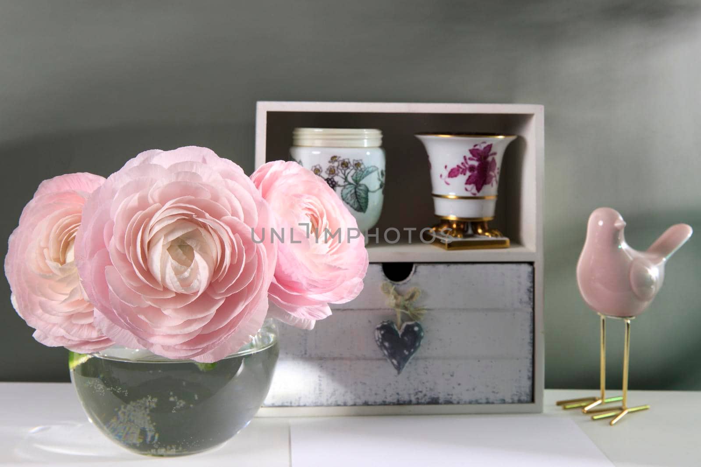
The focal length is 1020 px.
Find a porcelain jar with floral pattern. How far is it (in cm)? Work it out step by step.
Location: (346, 166)
Opposite edges: (311, 128), (381, 211)
Apparent size = sqrt((381 - 311)^2 + (211 - 128)^2) = 109 px
Actual size: about 7.5 cm
Depth = focal length * actual size / apparent size = 1020 * 7.5 / 109 = 70.2 cm
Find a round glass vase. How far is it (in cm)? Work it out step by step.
Location: (174, 394)
Opposite edges: (81, 402), (268, 386)
Apparent size = sqrt((268 - 81)^2 + (402 - 386)^2) = 188 px
Actual size: about 10.9 cm
Depth = focal length * actual size / apparent size = 1020 * 10.9 / 188 = 59.1 cm
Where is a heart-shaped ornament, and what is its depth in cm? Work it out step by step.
Location: (399, 342)
Opposite edges: (392, 365), (405, 322)
Apparent size = sqrt((405 - 392)^2 + (365 - 322)^2) = 45 px
Actual size: about 3.1 cm
Depth = focal length * actual size / apparent size = 1020 * 3.1 / 45 = 70.3 cm
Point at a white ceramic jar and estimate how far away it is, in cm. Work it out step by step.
Location: (465, 173)
Opposite edges: (464, 134), (465, 220)
Apparent size = sqrt((465 - 464)^2 + (220 - 134)^2) = 86 px
Actual size: about 6.1 cm
Depth = focal length * actual size / apparent size = 1020 * 6.1 / 86 = 72.3 cm
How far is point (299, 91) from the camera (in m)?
0.768
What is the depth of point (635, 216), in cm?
79.4
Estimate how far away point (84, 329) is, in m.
0.558
